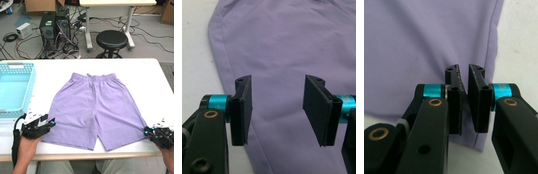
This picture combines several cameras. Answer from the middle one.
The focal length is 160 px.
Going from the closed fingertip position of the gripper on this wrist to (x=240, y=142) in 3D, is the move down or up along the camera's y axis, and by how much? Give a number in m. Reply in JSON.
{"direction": "down", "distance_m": 0.021}

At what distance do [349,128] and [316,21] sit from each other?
217mm

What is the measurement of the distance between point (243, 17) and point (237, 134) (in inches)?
8.05

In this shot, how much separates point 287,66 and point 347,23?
152 mm

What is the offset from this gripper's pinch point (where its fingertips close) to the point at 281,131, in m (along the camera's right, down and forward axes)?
(0.004, 0.029, 0.016)

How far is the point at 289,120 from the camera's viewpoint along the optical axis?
0.136 meters

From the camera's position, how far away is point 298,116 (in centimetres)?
14.0

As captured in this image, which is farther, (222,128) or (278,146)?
(278,146)

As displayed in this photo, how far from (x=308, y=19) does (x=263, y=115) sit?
0.607 ft

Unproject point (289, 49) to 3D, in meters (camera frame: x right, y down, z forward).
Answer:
(0.026, -0.047, 0.197)

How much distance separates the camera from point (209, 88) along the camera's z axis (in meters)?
0.149

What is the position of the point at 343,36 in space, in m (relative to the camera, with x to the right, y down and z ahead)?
(0.107, -0.072, 0.228)

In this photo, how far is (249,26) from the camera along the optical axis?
0.724 ft

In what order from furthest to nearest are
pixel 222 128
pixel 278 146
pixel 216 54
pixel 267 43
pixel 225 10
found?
1. pixel 225 10
2. pixel 267 43
3. pixel 216 54
4. pixel 278 146
5. pixel 222 128

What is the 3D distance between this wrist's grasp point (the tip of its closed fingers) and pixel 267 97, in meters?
0.036

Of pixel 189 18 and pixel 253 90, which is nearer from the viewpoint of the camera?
pixel 253 90

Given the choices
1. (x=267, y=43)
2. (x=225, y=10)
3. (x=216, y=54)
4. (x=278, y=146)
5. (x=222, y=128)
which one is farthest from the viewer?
(x=225, y=10)

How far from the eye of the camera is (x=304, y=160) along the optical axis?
0.384 ft

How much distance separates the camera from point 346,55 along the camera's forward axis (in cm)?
20.1

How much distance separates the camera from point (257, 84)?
15.7cm

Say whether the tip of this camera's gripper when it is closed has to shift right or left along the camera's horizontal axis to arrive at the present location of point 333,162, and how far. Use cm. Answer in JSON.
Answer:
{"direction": "right", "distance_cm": 4.2}

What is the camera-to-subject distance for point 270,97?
149 mm

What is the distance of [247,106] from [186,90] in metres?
0.087

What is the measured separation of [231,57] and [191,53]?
45 mm

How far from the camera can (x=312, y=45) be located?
0.678ft

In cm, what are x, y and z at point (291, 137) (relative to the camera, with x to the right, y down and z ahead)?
(1.8, 4.1, 12.7)
